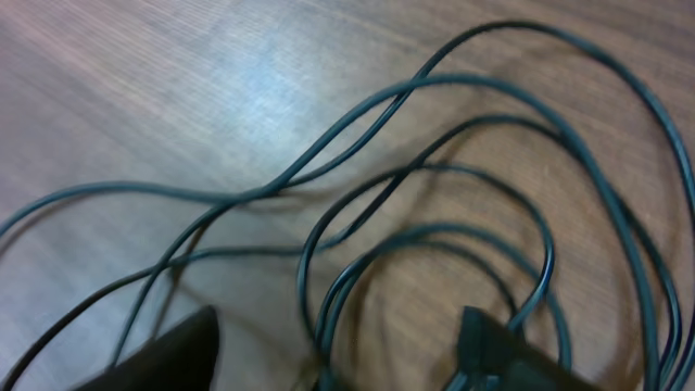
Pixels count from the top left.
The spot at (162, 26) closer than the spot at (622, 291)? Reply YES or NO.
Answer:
NO
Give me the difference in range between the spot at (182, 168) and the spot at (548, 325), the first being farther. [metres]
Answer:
0.047 m
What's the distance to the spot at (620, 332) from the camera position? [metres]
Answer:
0.132 m
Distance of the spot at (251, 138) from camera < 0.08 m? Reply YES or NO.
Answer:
NO
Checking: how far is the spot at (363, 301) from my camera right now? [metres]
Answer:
0.153 m
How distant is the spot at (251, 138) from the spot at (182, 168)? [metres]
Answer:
0.040 m
